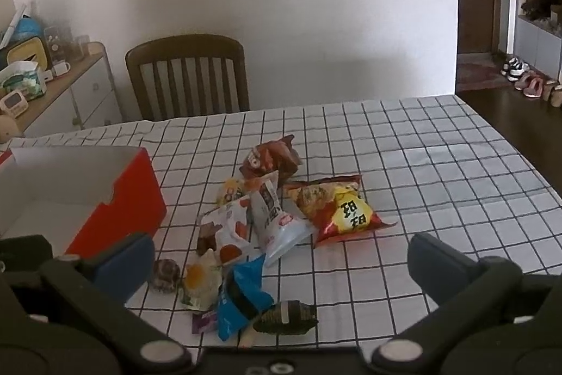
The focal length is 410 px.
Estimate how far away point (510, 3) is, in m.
2.590
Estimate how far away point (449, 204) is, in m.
0.490
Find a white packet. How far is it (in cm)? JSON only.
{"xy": [281, 230], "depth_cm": 44.4}
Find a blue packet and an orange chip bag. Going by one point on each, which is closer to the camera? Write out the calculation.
Blue packet: pixel (244, 301), depth ≈ 34.9 cm
Orange chip bag: pixel (332, 203), depth ≈ 43.7 cm
Comparison: 34.9 < 43.7
Closer to the camera: blue packet
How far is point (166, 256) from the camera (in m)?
0.464
